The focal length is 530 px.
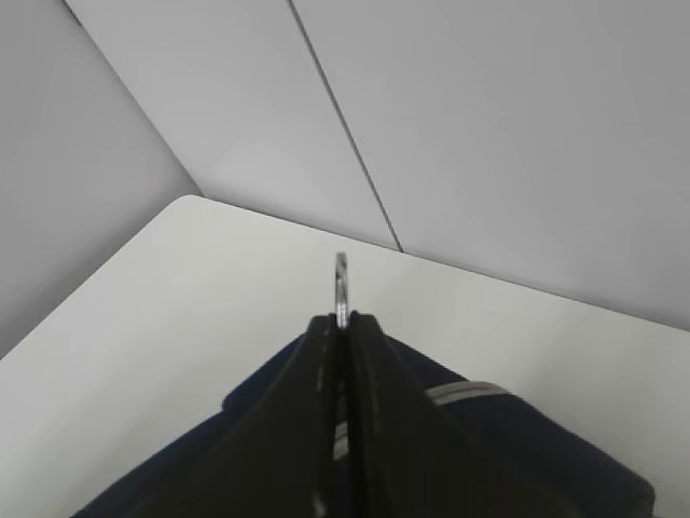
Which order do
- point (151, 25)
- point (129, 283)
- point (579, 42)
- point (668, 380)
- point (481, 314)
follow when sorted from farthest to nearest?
point (129, 283) → point (151, 25) → point (481, 314) → point (668, 380) → point (579, 42)

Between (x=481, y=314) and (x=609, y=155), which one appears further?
(x=481, y=314)

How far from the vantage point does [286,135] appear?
49.3 cm

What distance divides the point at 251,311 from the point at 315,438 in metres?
0.466

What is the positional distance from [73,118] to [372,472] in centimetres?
73.1

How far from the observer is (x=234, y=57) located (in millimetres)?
458

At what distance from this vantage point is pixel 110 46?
624 millimetres

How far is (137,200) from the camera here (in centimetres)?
76.9

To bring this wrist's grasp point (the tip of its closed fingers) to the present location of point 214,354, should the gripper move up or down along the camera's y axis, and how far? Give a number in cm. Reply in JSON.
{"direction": "down", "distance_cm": 8.4}

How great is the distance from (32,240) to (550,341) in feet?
2.094

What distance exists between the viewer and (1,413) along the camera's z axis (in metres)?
0.575

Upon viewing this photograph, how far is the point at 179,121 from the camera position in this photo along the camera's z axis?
65.0cm

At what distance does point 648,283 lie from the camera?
333mm

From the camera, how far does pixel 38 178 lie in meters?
0.672

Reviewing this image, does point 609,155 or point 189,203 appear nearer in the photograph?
point 609,155

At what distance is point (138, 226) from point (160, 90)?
0.241 meters

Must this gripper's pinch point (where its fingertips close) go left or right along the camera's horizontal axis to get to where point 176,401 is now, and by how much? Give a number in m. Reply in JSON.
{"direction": "left", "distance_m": 0.153}

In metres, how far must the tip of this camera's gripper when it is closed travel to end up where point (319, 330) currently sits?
0.017

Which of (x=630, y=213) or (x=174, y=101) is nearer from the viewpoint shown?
(x=630, y=213)

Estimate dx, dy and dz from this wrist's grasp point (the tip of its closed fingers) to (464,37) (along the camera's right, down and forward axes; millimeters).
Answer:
(65, -136, 170)

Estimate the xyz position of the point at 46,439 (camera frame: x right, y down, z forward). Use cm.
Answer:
(-29.0, 19.3, 51.4)

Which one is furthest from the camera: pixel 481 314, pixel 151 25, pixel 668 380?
pixel 151 25

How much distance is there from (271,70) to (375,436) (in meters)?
0.402

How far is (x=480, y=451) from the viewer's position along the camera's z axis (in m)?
0.069

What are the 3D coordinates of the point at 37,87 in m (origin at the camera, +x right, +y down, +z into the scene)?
(-0.373, -0.182, 0.641)

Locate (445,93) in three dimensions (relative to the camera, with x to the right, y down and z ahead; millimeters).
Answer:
(61, -90, 328)

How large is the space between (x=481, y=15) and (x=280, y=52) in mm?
180
